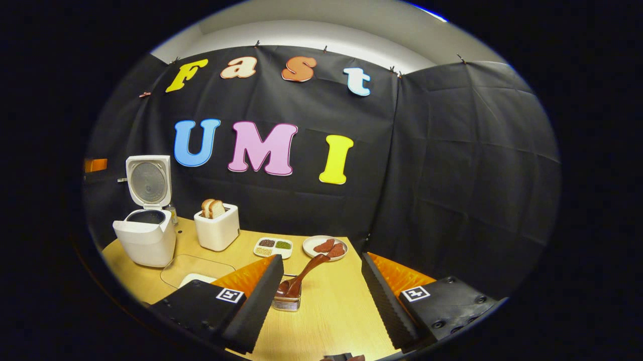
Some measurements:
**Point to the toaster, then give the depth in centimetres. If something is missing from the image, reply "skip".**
[217, 228], 47.5 cm

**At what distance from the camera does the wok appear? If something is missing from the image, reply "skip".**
skip

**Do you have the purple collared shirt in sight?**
No.

